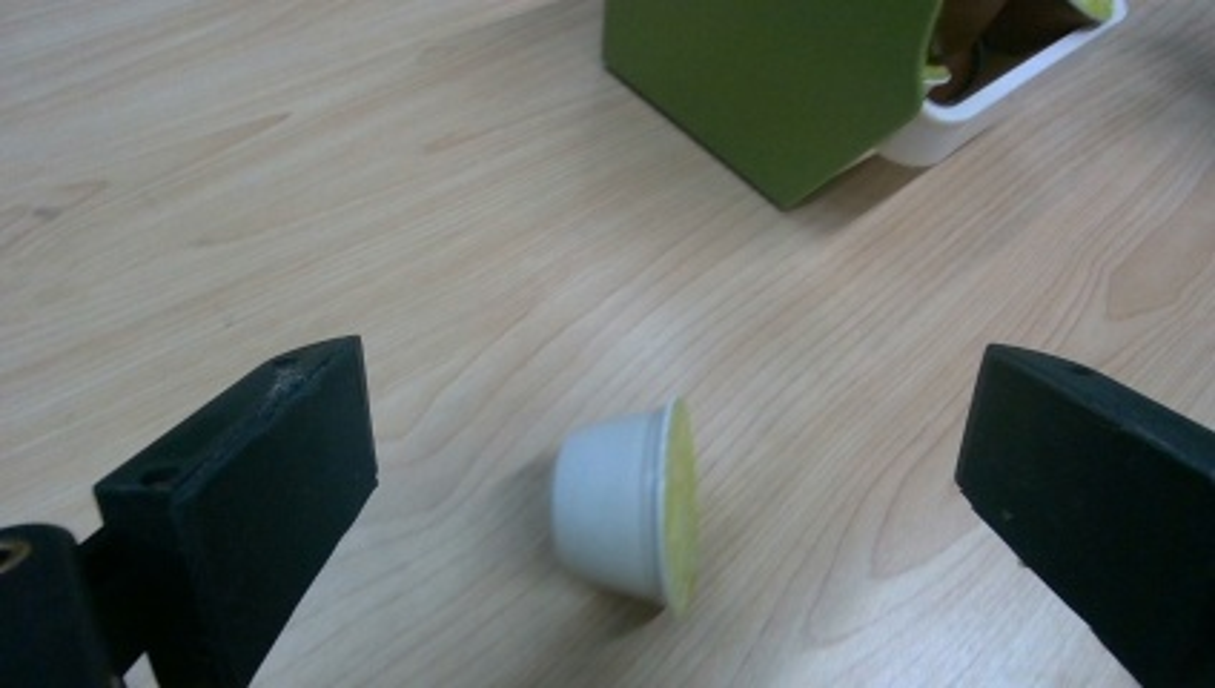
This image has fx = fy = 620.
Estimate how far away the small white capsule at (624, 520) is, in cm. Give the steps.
Actual size ≈ 4.0 cm
Opposite edges: (624, 417), (624, 591)
Apparent size = 591 - 417 = 174 px
Distance = focal length * actual size / apparent size = 620 * 4.0 / 174 = 14.3 cm
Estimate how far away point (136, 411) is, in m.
0.186
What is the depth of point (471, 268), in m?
0.224
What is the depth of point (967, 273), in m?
0.238
